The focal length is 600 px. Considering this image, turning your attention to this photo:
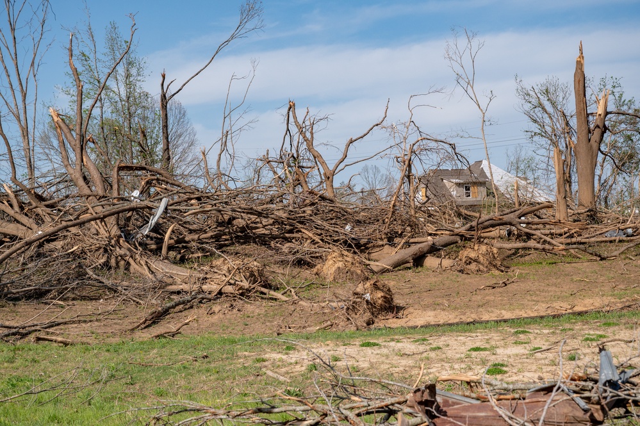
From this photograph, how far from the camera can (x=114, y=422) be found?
4.95 m

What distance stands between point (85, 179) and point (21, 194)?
1425 mm

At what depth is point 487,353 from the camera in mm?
6508

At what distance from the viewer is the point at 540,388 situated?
2703 millimetres

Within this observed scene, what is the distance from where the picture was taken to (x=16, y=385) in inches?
252

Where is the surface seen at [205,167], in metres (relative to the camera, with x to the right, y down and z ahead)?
(-2.84, -1.13, 14.84)

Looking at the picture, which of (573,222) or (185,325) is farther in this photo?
(573,222)

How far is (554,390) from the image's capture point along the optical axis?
8.11ft

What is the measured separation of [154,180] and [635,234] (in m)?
11.7

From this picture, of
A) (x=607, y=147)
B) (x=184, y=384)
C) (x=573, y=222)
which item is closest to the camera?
(x=184, y=384)

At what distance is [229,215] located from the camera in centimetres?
1341

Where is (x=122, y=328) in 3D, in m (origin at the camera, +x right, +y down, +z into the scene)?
(-3.21, 1.88, 9.66)

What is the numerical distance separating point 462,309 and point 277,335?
10.6 feet

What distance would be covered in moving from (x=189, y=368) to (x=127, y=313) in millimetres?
4188

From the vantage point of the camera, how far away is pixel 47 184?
13992mm

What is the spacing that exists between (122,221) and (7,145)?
188 inches

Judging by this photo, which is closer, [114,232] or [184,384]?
[184,384]

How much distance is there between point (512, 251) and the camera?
14.8 m

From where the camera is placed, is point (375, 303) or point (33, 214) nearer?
point (375, 303)

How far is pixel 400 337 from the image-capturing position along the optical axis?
8055mm

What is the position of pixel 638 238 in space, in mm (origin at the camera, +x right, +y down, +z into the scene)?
(7505, 604, 14031)

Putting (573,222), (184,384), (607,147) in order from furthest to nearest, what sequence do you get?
(607,147)
(573,222)
(184,384)

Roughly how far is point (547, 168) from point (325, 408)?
2660 cm
